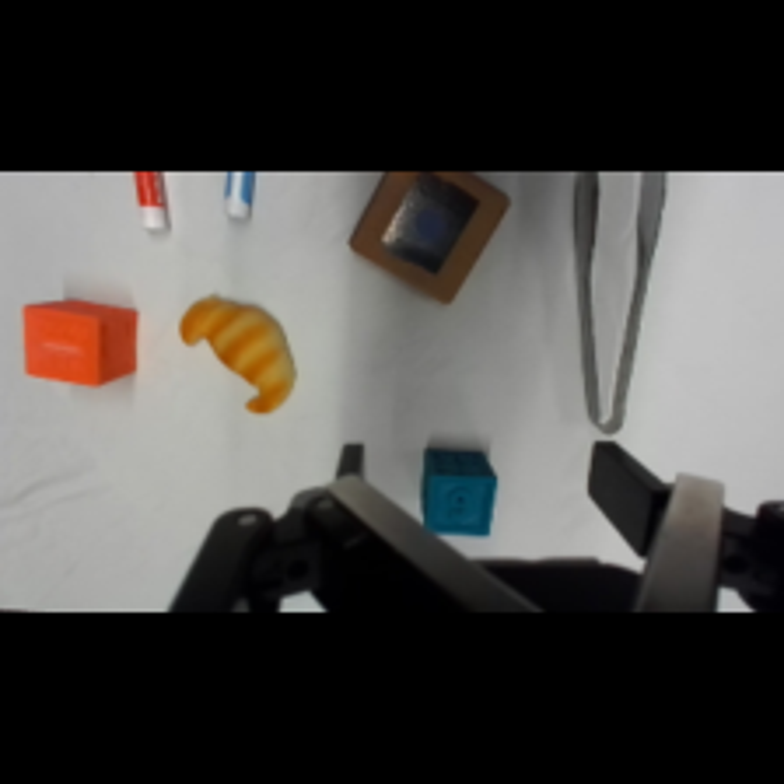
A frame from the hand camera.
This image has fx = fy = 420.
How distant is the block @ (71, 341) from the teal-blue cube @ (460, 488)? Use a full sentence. The actual distance between the teal-blue cube @ (460, 488) and the block @ (71, 341) is close to 32.1 centimeters.
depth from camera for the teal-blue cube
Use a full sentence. The distance between the lens and the teal-blue cube is 35.1 centimeters.
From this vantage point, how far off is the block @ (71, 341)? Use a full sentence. Along the camera's viewing axis, the block @ (71, 341) is 31.7 centimeters out.
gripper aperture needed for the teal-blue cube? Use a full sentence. In reality, the teal-blue cube is 5.9 centimeters wide.
